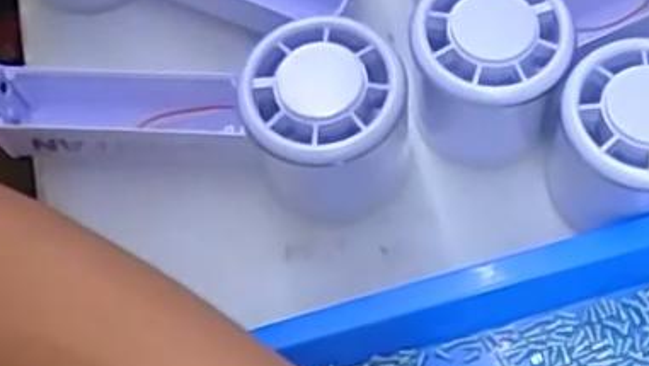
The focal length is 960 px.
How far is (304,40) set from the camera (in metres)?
0.340

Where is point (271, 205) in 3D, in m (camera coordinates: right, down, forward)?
(-0.020, 0.009, 0.375)

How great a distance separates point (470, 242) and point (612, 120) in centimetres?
7.8

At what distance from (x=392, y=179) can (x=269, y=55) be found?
0.071 m

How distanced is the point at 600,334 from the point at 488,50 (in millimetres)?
108

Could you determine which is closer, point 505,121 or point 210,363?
point 210,363

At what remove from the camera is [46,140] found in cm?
36.5

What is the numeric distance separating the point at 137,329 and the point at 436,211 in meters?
0.129

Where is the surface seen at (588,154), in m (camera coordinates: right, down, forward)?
(0.090, -0.010, 0.318)

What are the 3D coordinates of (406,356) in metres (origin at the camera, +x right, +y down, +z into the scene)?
(0.029, 0.062, 0.341)

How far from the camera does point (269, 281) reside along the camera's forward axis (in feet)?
1.189

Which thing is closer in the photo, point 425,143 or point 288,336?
point 288,336

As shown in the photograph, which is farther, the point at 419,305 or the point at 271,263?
the point at 271,263

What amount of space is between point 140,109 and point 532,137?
0.503ft

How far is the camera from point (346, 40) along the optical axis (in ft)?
1.106

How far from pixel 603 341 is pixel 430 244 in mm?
76

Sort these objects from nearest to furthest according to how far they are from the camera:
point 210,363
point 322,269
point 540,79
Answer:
point 210,363 < point 540,79 < point 322,269

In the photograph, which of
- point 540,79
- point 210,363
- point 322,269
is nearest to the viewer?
point 210,363

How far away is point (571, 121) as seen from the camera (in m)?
0.318

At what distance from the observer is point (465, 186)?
0.373 m

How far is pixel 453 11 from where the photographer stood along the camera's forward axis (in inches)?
13.26

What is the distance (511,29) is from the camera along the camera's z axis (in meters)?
0.330

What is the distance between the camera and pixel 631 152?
31.2cm
